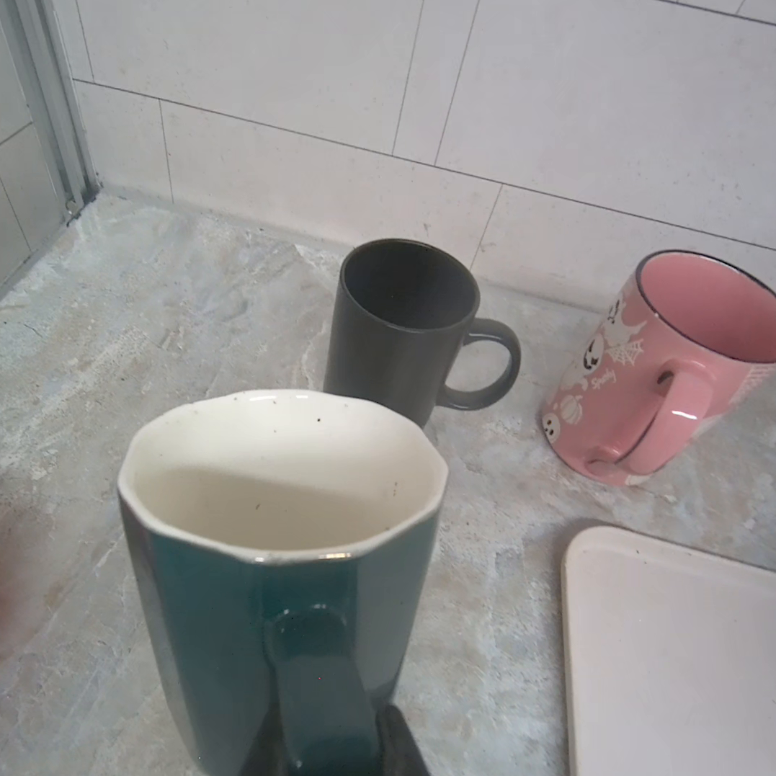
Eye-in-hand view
[request] Which side, right or left, should the arm veer to deliberately nudge the pink mug located at (671, 376)?
[reply] right
[request] After rotating this photo by 180 degrees, is the black mug located at (382, 364) to the left or right of the pink mug located at (671, 376)?
[reply] right
